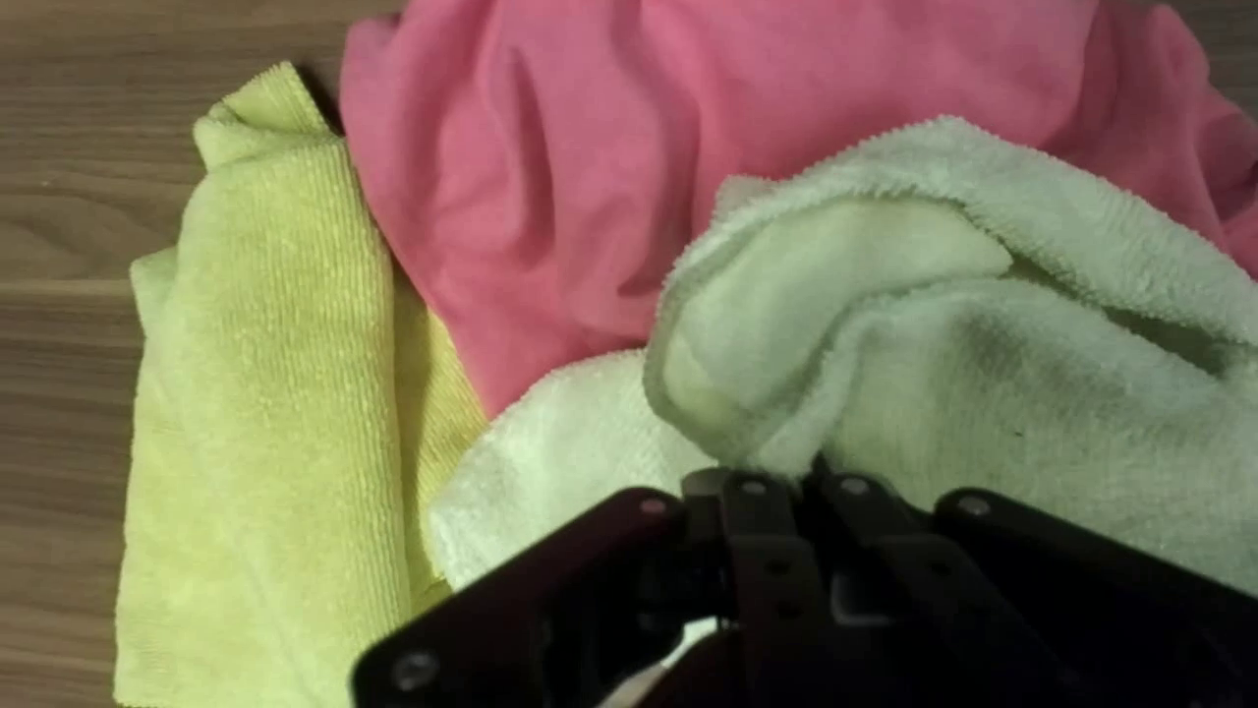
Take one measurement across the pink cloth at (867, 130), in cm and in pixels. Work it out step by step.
Physical span: about 21.9 cm
Edge pixels: (379, 220), (1207, 68)
Span in the image = sqrt((1207 - 379)^2 + (220 - 68)^2) = 842 px
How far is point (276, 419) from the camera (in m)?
0.200
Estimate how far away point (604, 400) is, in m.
0.194
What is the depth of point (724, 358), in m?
0.146
